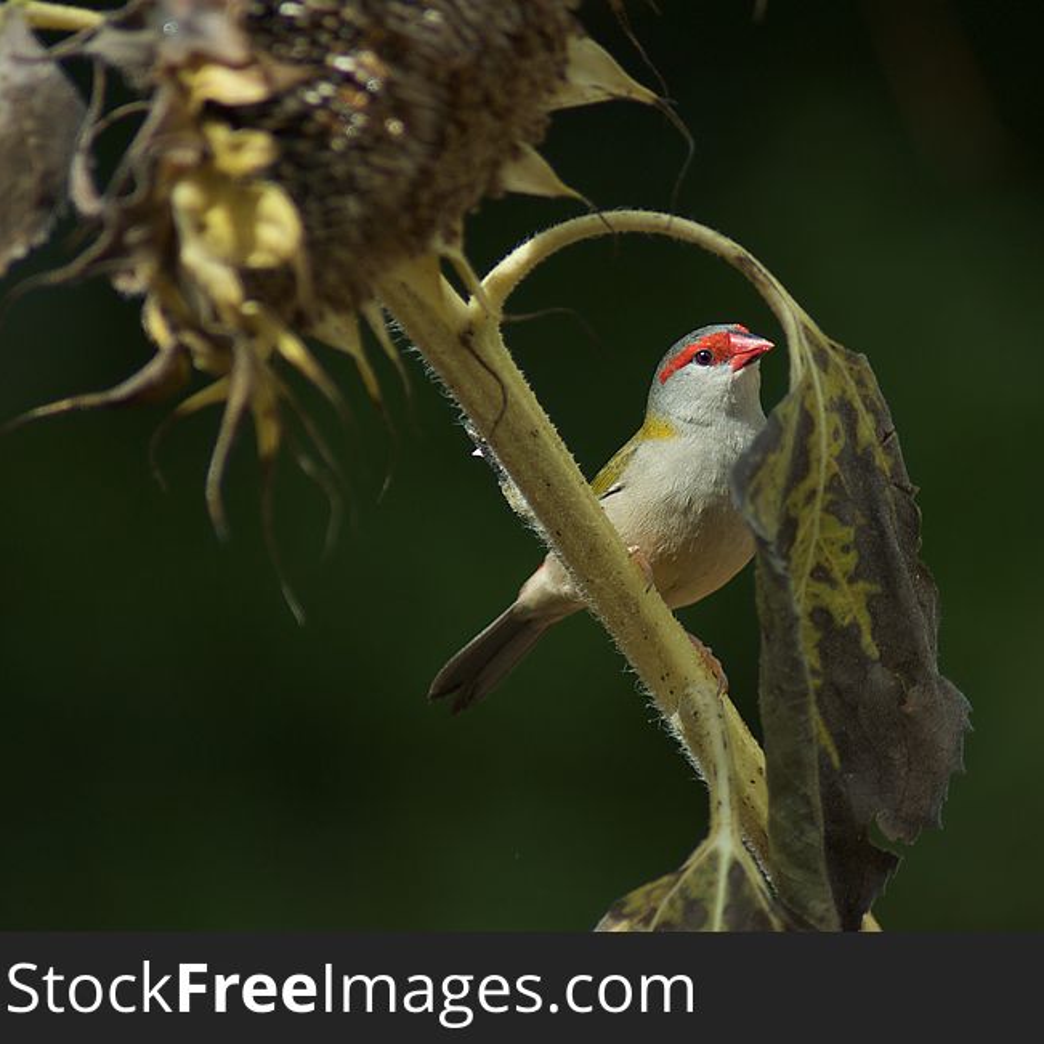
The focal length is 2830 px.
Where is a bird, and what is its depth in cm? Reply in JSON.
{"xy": [650, 502], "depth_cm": 58.8}
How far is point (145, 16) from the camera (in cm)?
35.6
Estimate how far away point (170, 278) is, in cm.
35.5
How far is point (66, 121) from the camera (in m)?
0.371
